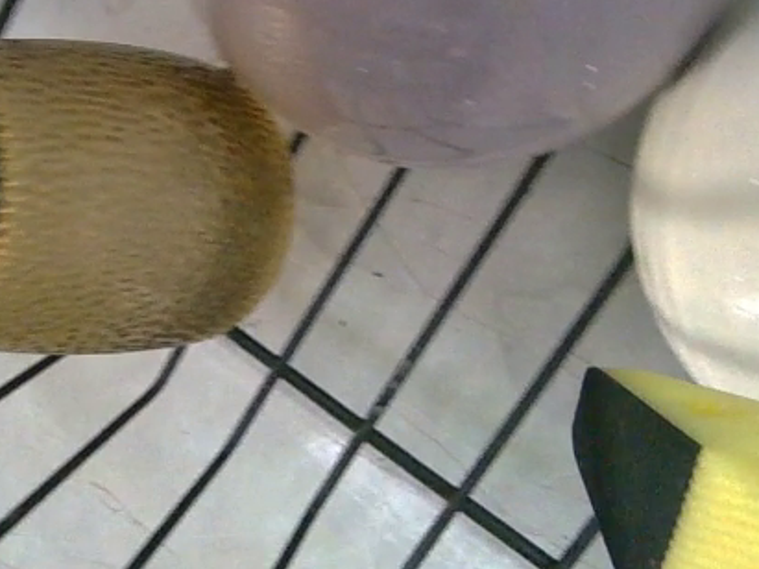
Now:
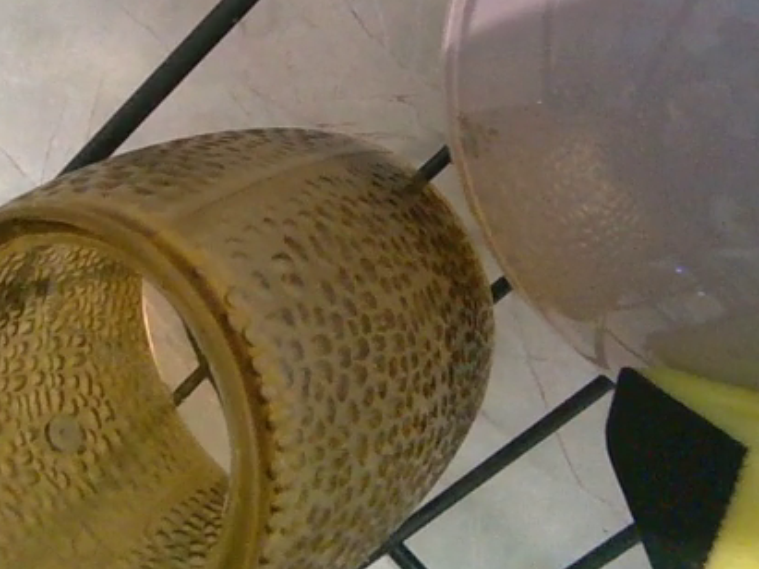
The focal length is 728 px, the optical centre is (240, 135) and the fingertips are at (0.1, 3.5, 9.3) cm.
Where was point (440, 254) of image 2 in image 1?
[207, 96]
